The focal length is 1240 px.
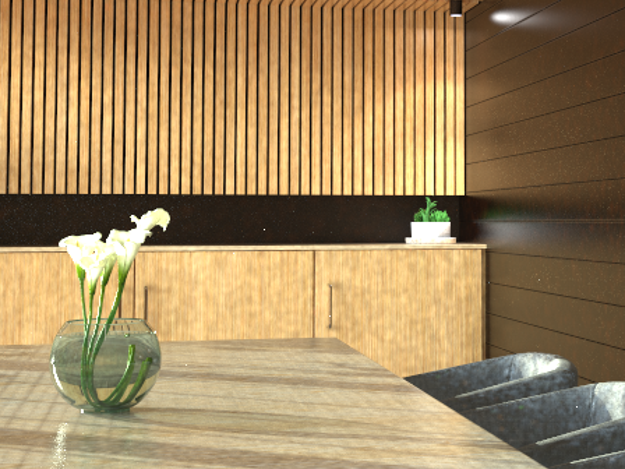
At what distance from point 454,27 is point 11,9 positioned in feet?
10.9

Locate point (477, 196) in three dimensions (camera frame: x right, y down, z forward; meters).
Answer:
(1.23, -0.28, 9.14)

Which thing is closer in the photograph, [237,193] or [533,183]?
[533,183]

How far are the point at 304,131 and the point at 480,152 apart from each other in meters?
1.34

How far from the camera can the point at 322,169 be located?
9370 mm

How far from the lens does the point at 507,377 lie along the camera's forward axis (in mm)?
4769

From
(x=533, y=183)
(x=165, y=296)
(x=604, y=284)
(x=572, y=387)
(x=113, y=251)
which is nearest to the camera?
(x=113, y=251)

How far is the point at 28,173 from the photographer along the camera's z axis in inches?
358

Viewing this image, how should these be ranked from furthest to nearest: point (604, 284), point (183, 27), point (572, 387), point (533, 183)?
point (183, 27) → point (533, 183) → point (604, 284) → point (572, 387)

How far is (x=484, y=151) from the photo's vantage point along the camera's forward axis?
352 inches

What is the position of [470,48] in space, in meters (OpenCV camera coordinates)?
(1.20, -1.42, 9.32)

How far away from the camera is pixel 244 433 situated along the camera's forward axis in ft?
10.0

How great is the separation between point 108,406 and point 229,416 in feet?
1.07

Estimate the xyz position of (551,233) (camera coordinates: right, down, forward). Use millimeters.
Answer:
(1448, -1, 7419)

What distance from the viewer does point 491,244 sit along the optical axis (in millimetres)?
8766

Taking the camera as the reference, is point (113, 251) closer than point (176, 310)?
Yes

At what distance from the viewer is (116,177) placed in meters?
9.18

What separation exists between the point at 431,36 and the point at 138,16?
2.21m

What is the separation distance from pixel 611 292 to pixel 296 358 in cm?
239

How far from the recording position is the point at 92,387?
333cm

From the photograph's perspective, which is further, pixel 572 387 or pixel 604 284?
pixel 604 284

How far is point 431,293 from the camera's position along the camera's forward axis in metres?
8.87

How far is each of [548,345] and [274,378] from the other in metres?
3.75
